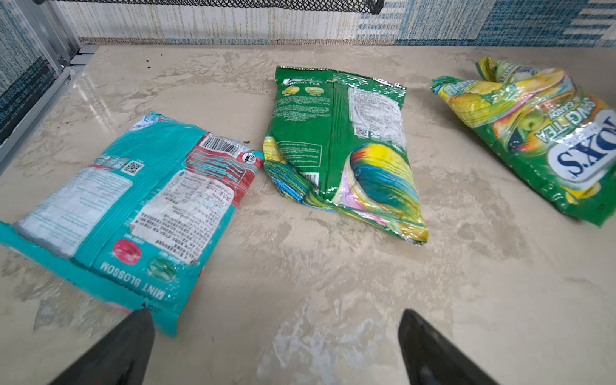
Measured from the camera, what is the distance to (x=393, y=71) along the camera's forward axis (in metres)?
0.339

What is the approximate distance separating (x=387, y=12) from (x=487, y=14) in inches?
6.18

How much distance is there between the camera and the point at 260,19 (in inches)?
13.92

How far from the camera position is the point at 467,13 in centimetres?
40.6

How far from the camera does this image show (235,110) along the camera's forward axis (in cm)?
26.2

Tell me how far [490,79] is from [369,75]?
0.130 metres

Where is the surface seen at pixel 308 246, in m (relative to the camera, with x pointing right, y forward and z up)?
(-0.002, 0.189, -0.036)

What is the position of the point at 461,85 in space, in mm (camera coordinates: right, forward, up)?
(149, 269, 100)

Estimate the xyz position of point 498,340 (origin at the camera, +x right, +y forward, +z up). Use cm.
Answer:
(11.2, 17.4, -8.2)

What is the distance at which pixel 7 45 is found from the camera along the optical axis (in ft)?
0.830

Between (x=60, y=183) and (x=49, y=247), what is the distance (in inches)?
3.34

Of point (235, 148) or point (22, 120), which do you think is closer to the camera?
point (235, 148)

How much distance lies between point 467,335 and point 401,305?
0.127ft

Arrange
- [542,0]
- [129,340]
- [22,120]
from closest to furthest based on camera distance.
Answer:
[129,340] < [22,120] < [542,0]

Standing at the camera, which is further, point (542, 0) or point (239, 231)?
point (542, 0)

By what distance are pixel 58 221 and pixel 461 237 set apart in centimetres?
28.1

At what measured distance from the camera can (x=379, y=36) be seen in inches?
15.95

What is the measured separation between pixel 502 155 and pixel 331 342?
221 mm

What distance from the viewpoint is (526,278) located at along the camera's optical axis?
0.200 metres

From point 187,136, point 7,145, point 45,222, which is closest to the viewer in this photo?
point 45,222

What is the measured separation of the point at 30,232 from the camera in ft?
0.448

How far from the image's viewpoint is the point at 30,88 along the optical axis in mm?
285

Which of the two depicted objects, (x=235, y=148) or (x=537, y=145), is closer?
(x=235, y=148)
